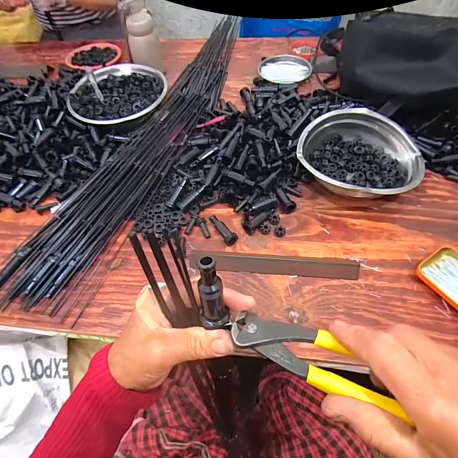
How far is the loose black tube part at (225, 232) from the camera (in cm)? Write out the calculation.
Edge pixels: (209, 217), (235, 243)
Real size ~ 6.4 cm
Size in pixels = sqrt((235 - 209)**2 + (243 - 217)**2) = 37 px
Focal length ~ 300 px
Depth = focal length * real size / size in pixels = 300 * 6.4 / 37 = 51.9 cm
